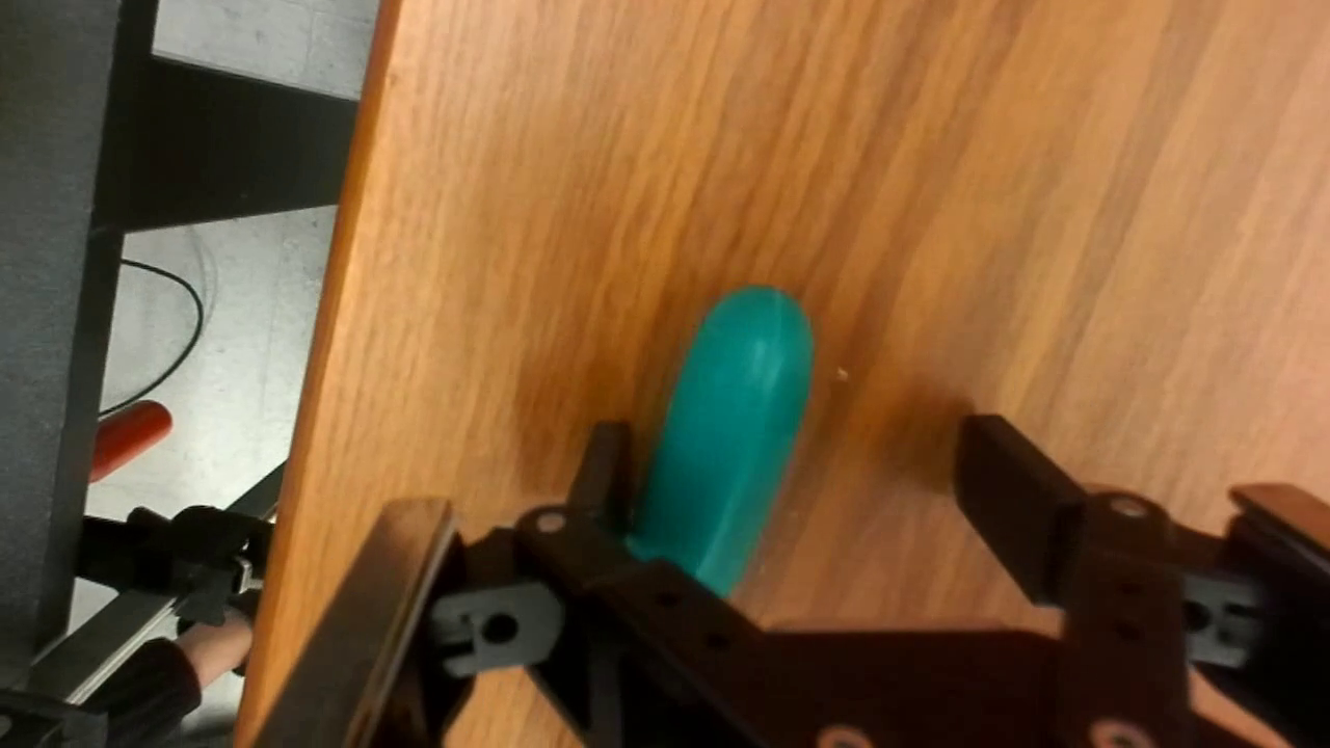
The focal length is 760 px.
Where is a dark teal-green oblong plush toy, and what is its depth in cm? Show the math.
Pixel: (738, 405)
Opposite edges: (665, 415), (790, 457)
Size in pixels = sqrt((790 - 665)^2 + (457 - 415)^2) = 132 px
Actual size: about 2.6 cm
Depth = focal length * actual size / size in pixels = 760 * 2.6 / 132 = 15.0 cm
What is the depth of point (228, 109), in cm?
27.2
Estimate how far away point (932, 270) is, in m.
0.157
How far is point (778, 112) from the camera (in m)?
0.147
